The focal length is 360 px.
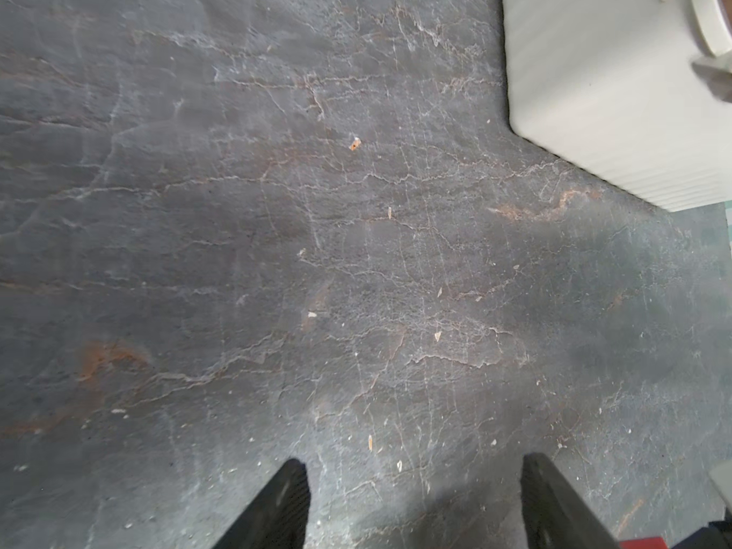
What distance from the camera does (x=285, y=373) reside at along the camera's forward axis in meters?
0.17

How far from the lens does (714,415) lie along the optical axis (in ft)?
1.33

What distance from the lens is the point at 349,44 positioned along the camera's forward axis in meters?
0.21

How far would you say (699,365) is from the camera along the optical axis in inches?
15.88

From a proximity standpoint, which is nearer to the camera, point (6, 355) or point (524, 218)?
point (6, 355)

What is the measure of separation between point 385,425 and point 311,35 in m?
0.20

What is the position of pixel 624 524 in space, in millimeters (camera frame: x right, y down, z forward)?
(216, 196, 274)

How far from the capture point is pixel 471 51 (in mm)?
261

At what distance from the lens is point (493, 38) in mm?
278

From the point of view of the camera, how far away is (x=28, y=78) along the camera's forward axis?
0.14m

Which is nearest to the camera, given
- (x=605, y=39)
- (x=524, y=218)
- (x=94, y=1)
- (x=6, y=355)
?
(x=6, y=355)

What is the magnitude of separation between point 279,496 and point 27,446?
0.10 m

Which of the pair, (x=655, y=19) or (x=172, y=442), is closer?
(x=172, y=442)

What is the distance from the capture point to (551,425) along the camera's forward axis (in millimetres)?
246

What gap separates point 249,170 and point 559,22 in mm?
221

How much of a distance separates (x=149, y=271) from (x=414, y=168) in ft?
0.47

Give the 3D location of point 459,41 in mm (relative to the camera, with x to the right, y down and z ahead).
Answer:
(69, -159, 256)

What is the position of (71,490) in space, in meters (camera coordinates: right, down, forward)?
(-0.093, 0.065, 0.128)

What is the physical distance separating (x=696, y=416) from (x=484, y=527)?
364 mm

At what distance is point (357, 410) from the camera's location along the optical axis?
178mm

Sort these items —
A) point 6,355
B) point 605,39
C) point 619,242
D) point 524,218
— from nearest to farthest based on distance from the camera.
1. point 6,355
2. point 605,39
3. point 524,218
4. point 619,242

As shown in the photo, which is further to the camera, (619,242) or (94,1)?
(619,242)

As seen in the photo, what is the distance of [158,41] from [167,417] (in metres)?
0.14
